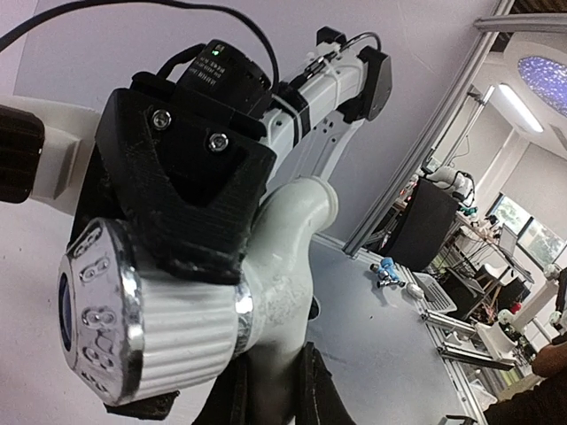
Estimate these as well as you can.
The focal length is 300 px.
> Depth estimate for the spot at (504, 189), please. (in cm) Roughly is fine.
Close to 450 cm.
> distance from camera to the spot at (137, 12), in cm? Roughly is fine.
Somewhere near 53 cm.
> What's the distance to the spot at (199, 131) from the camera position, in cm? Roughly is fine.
Roughly 10 cm from the viewpoint.
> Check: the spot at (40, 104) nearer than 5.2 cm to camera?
no
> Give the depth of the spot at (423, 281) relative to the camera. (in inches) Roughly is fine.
Around 53 in.
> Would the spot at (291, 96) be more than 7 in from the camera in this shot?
yes
